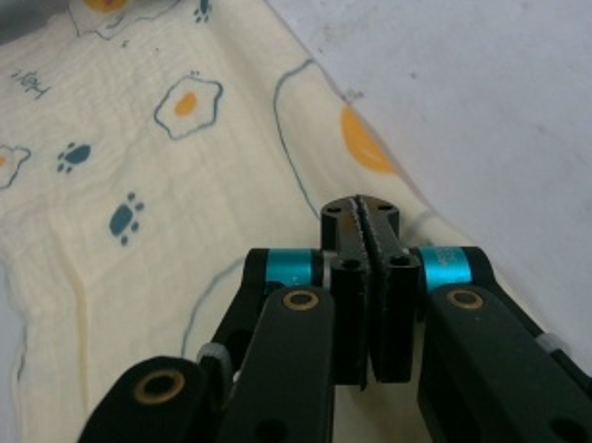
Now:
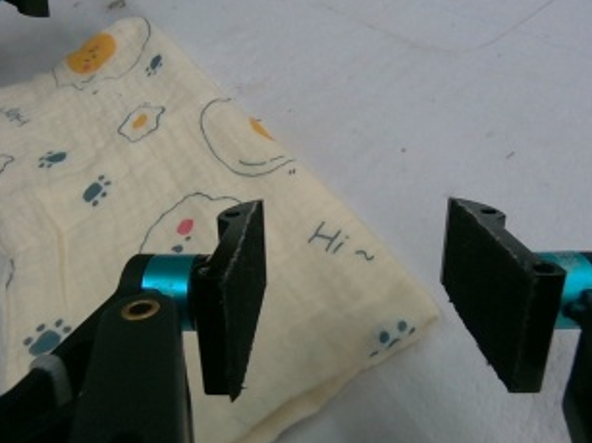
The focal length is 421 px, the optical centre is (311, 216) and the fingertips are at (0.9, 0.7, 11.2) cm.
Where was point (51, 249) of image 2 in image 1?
[68, 321]
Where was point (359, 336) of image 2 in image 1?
out of view
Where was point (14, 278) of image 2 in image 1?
[26, 366]
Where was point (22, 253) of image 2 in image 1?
[35, 321]
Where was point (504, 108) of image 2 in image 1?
out of view
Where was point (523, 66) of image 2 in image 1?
out of view
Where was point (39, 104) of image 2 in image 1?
[59, 64]
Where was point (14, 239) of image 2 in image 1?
[26, 297]
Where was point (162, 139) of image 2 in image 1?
[220, 142]
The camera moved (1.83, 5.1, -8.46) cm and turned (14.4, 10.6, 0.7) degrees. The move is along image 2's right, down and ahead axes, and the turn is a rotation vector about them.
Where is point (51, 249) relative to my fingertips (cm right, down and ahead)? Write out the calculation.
In image 1: (68, 321)
Lens distortion: small
Corrected for the turn = (68, 321) rotated by (-14.4, -10.6, -0.7) degrees = (-86, 476)
Parallax in y = 476 - 249 = 227 px
Pixels from centre = 476 - 216 = 260 px
Depth = (focal length × move down - pixels from centre × move ahead) / parallax = (421 × 5.1 - 260 × (-8.46)) / 227 = (2147.1 - (-2199.6)) / 227 = 4346.7 / 227 = 19.1 cm
Right of the camera = (x - centre x) × depth / focal length = (51 - 311) × 19.1 / 421 = -11.8 cm
Down from the camera = (y - centre y) × depth / focal length = (249 - 216) × 19.1 / 421 = 1.5 cm
From the fingertips = (right, down, depth) - fingertips = (-11.8, 1.5, 19.1) - (0.9, 0.7, 11.2) = (-12.7, 0.8, 7.9) cm
Is that point where the fingertips would close? no
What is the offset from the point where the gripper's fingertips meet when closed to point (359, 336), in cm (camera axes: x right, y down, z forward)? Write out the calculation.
In image 1: out of view, so can't triangulate
Estimated depth ≈ 14.1 cm
Right of the camera = (x - centre x) × depth / focal length = (359 - 311) × 14.1 / 421 = 1.6 cm
Down from the camera = (y - centre y) × depth / focal length = (336 - 216) × 14.1 / 421 = 4.0 cm
From the fingertips = (right, down, depth) - fingertips = (1.6, 4.0, 14.1) - (0.9, 0.7, 11.2) = (0.7, 3.3, 2.9) cm
Is that point where the fingertips would close? no
